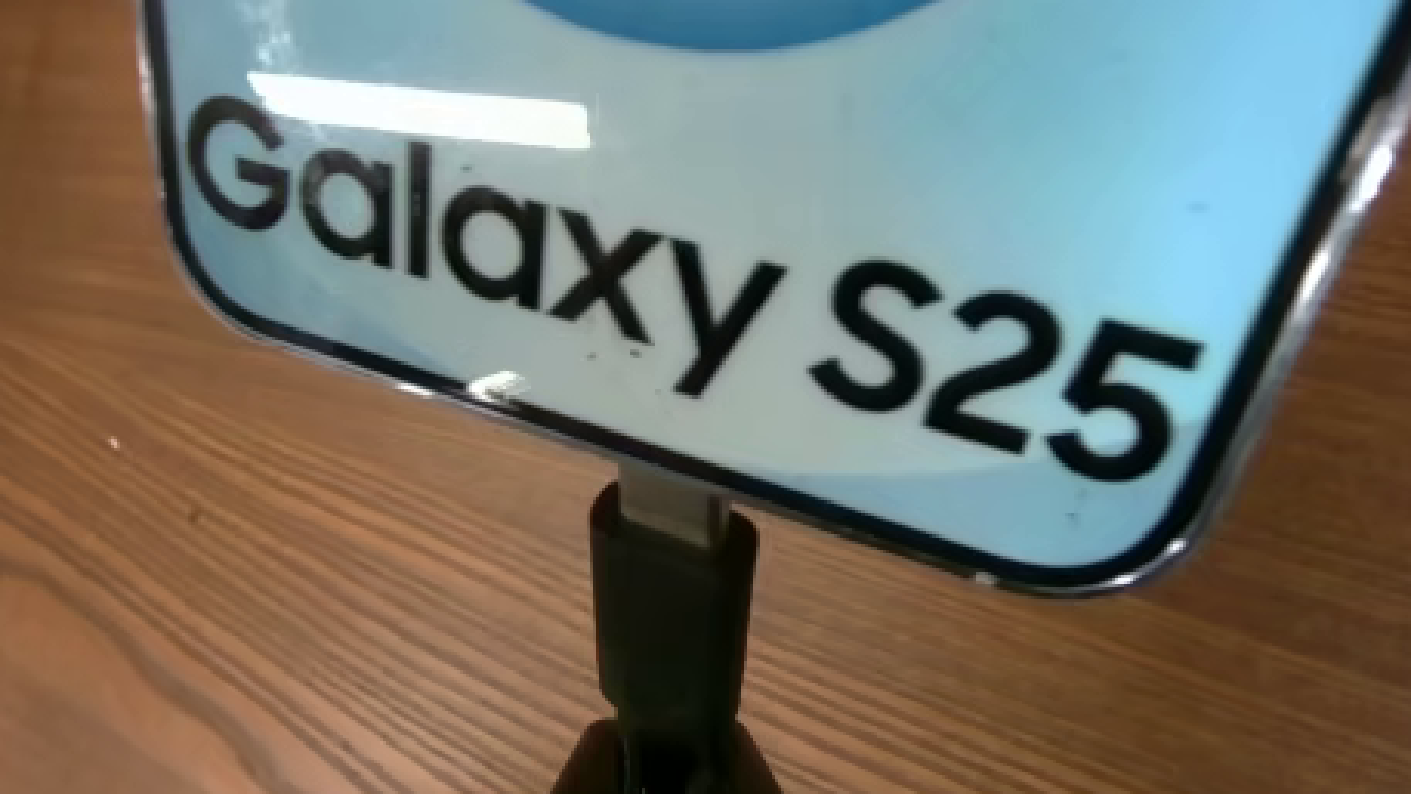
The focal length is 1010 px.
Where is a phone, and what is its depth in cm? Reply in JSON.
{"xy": [813, 168], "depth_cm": 5.3}
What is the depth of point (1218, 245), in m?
0.047
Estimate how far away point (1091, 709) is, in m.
0.258
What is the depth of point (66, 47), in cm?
51.6
